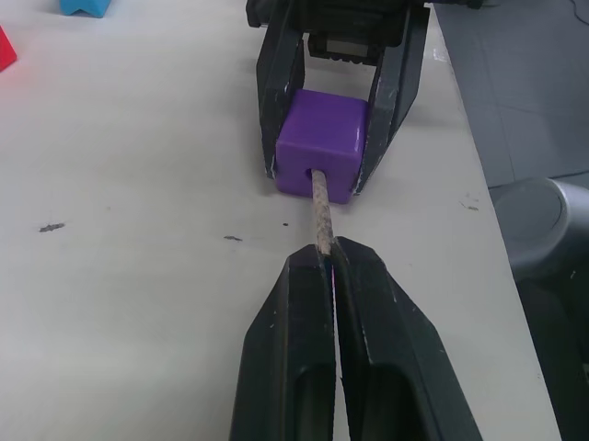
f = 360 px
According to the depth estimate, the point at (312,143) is 12.3 cm from the camera.
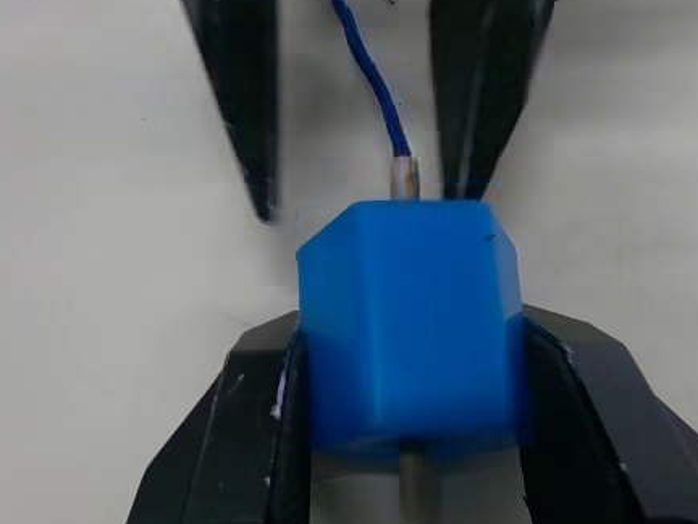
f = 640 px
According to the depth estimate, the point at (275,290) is 10.4 cm from the camera.
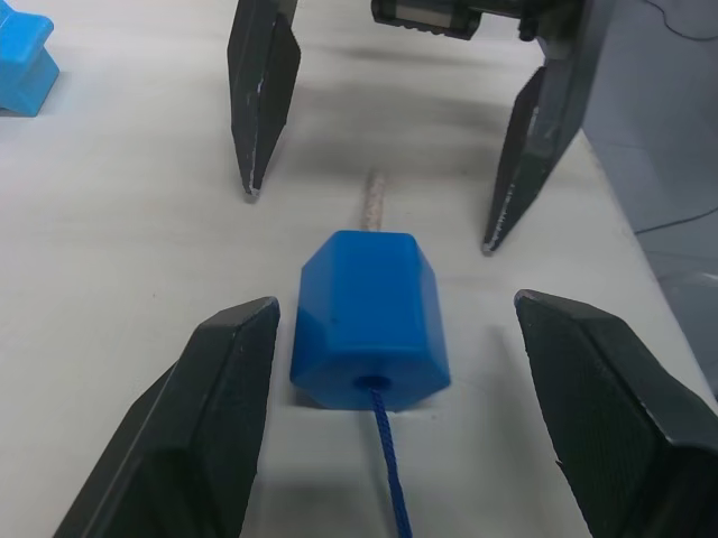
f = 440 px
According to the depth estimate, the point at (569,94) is 11.5 cm from the camera.
